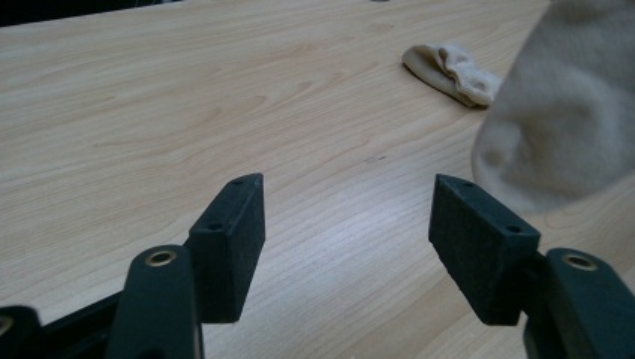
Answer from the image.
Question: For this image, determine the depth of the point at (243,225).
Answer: 8.1 centimeters

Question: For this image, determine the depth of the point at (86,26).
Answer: 35.6 centimeters

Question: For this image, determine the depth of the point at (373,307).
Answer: 18.1 centimeters

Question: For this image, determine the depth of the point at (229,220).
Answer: 7.6 centimeters

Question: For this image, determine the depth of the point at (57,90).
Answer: 28.2 centimeters

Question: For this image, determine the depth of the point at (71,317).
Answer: 6.1 centimeters

